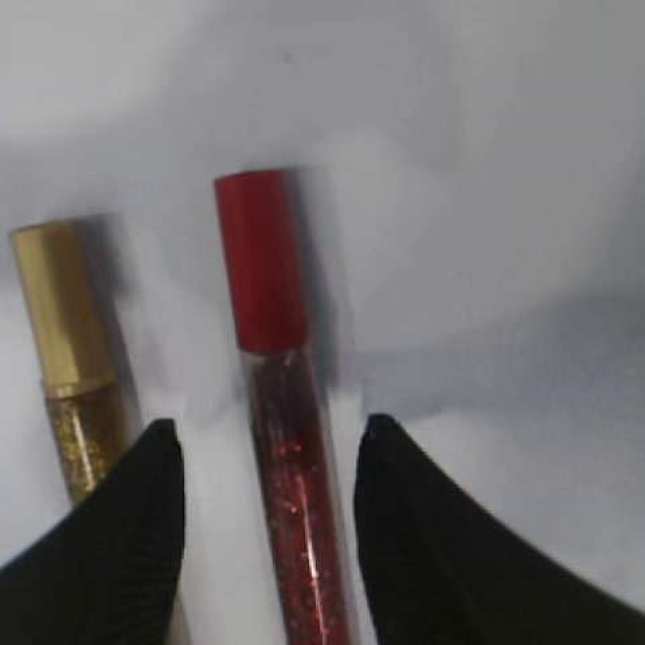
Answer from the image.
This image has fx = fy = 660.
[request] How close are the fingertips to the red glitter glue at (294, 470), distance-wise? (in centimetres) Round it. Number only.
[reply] 1
